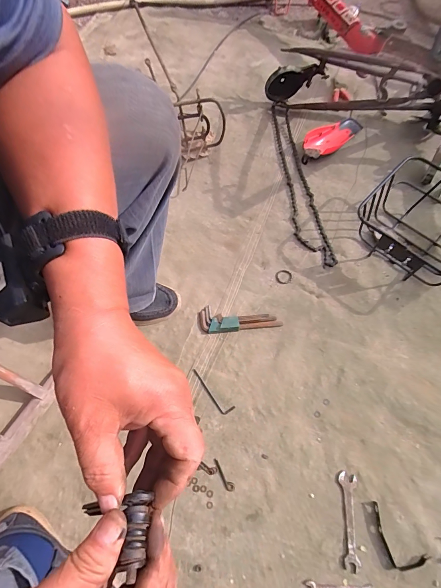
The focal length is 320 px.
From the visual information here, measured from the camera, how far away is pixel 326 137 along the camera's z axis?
0.88 meters

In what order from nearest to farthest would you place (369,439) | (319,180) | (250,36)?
1. (369,439)
2. (319,180)
3. (250,36)

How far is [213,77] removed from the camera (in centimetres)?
103.7

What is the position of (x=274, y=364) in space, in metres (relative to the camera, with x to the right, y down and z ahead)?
(0.115, 0.151, 0.671)

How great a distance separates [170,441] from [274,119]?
3.215 feet

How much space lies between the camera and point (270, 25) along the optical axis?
44.70 inches

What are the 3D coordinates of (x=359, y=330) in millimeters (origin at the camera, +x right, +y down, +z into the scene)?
(303, 81, 692)

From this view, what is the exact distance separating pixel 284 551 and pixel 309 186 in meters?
0.80

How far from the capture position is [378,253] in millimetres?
748

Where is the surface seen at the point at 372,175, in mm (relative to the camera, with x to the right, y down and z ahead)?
(395, -305, 841)

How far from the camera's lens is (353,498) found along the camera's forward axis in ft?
1.86

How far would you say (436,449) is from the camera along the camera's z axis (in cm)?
59.7

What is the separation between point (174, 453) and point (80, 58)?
29.0 cm

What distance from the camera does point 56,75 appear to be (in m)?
0.23

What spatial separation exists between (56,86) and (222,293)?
1.791 feet

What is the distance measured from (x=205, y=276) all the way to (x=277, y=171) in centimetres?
36.9

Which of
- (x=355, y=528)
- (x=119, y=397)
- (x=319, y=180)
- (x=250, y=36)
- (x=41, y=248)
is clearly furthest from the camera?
(x=250, y=36)

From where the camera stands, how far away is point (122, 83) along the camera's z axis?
305 mm

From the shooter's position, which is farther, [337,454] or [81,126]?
[337,454]

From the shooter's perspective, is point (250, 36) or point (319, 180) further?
point (250, 36)

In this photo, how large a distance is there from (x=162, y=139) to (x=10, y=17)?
6.09 inches

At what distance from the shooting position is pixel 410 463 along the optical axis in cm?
59.1

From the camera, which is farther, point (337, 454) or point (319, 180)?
point (319, 180)
